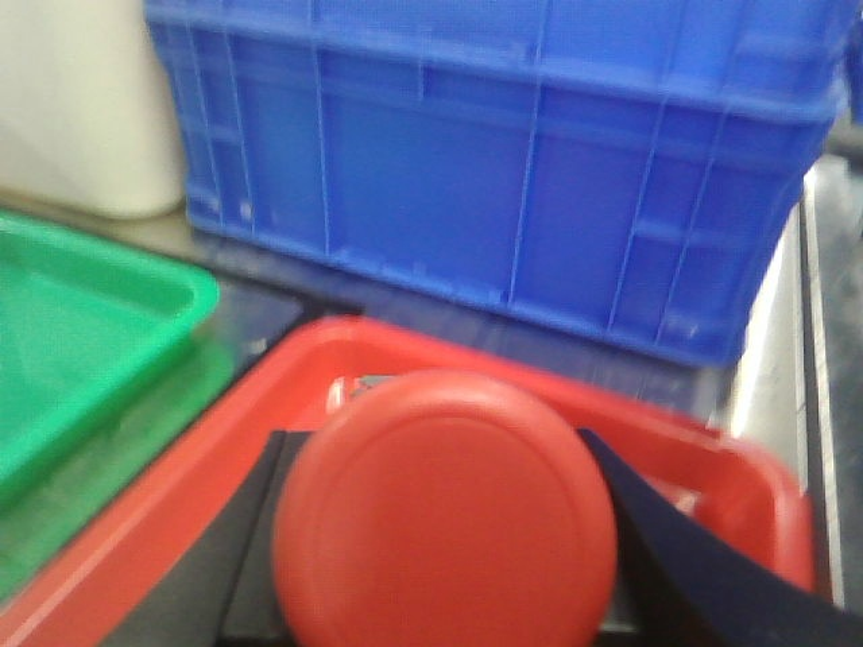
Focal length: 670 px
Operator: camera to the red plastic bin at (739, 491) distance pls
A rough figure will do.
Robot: 30 centimeters.
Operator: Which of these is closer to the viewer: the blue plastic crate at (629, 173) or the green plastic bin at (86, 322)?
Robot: The blue plastic crate.
